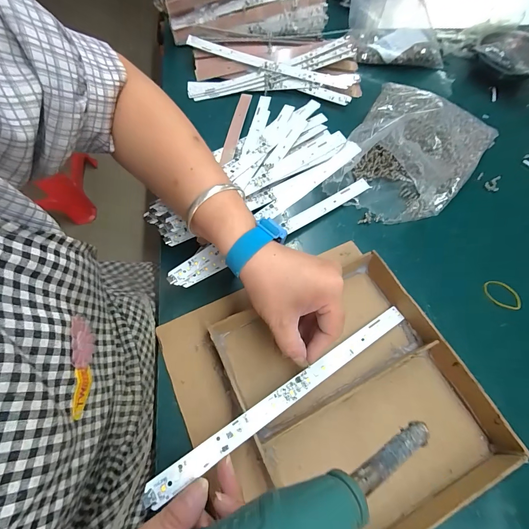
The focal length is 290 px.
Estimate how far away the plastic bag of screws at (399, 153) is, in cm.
41.1
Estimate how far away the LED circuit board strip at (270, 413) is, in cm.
26.7
